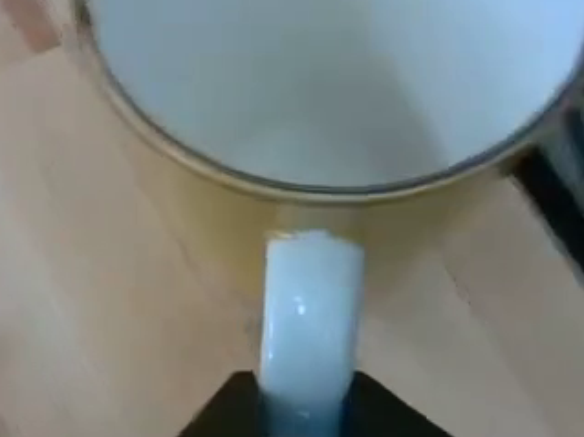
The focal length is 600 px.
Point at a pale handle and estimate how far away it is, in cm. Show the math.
Location: (313, 258)
Endpoints: (262, 337), (353, 345)
Apparent size = sqrt((353 - 262)**2 + (345 - 337)**2) = 91 px
Real size ~ 1.5 cm
Depth = focal length * real size / apparent size = 600 * 1.5 / 91 = 9.9 cm
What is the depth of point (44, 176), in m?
0.23
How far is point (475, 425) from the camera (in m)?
0.24
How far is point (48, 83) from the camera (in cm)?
23.6
